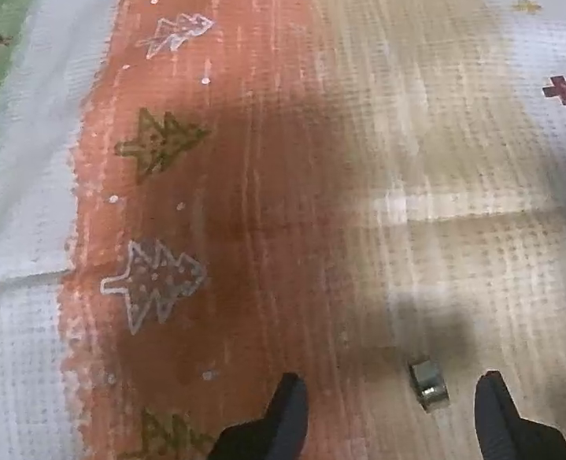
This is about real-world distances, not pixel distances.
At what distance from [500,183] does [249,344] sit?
0.390ft

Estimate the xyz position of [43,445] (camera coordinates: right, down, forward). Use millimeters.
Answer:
(-101, 81, 165)

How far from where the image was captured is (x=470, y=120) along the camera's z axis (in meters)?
0.199

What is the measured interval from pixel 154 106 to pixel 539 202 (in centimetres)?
17.8

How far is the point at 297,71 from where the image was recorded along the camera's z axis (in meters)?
0.220

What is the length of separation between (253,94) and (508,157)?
0.384 feet

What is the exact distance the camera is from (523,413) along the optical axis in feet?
0.489

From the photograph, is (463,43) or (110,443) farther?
(463,43)

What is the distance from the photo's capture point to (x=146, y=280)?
0.186 meters

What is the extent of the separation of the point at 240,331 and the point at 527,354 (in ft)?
0.351

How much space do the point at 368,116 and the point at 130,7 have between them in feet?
0.531

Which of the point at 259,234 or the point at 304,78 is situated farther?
the point at 304,78

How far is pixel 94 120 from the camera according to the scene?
223 mm

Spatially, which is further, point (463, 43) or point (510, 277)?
point (463, 43)

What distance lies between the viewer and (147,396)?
6.62 inches

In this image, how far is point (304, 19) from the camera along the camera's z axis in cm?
23.4

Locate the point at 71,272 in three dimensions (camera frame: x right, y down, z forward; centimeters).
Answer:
(-9.1, 1.6, 19.2)

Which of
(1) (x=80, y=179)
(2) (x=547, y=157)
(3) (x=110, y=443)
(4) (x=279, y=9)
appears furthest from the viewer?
(4) (x=279, y=9)

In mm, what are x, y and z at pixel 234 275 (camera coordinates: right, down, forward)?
(-18, 17, 183)

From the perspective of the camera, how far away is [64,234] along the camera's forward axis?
200 mm

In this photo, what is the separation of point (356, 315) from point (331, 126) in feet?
0.272

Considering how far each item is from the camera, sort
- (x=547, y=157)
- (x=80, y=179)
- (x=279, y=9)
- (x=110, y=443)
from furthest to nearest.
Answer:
(x=279, y=9) > (x=80, y=179) > (x=547, y=157) > (x=110, y=443)

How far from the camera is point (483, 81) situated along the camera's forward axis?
0.677ft
